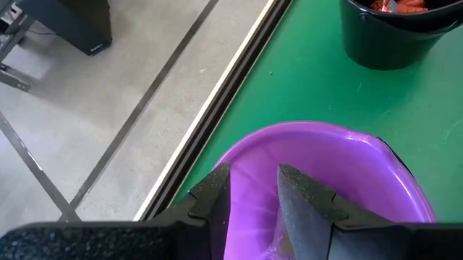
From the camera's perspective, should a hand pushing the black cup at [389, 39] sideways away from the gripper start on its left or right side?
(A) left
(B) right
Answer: (A) left
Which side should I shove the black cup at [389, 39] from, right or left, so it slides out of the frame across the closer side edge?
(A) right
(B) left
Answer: (B) left
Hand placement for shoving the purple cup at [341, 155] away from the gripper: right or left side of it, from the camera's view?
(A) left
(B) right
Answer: (A) left
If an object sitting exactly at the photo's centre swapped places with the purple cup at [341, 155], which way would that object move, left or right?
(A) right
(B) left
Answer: (A) right
